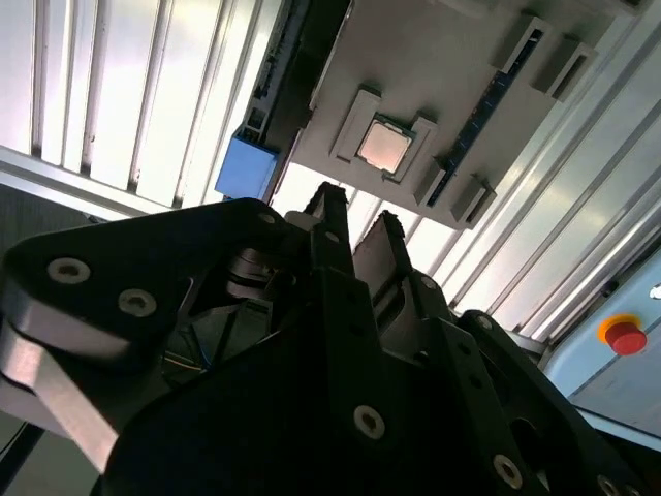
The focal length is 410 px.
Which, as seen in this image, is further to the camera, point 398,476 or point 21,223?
point 21,223

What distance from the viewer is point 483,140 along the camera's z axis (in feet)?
1.031

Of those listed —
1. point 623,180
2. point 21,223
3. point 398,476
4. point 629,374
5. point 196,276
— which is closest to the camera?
point 398,476

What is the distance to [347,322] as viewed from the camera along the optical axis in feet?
0.269

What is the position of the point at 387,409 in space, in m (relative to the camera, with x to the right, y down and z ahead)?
(0.010, 0.027, 0.067)

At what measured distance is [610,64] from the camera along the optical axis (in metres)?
0.292

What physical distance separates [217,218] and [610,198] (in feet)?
1.202

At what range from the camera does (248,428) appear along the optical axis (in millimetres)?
63

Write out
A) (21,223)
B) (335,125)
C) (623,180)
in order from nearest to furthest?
(335,125), (623,180), (21,223)

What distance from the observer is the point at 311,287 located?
3.68 inches

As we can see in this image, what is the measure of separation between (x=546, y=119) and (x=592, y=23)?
0.067m

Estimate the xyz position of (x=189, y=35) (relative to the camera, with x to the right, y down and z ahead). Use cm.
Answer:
(-9.9, -15.0, 29.0)

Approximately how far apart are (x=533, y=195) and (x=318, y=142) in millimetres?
188

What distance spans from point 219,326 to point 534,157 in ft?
4.107

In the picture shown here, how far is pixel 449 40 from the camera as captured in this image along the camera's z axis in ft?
0.913

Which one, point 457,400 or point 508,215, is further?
point 508,215

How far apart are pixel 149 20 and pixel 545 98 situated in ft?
0.952

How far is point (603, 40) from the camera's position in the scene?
28.4 cm

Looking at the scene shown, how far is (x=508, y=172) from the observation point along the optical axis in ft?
1.105

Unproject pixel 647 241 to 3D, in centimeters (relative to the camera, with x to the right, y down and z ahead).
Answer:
(28.8, -0.4, 36.6)

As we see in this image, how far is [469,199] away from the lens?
1.057 feet

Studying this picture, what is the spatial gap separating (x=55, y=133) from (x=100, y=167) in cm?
4.1

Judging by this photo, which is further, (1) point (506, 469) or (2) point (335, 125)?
(2) point (335, 125)
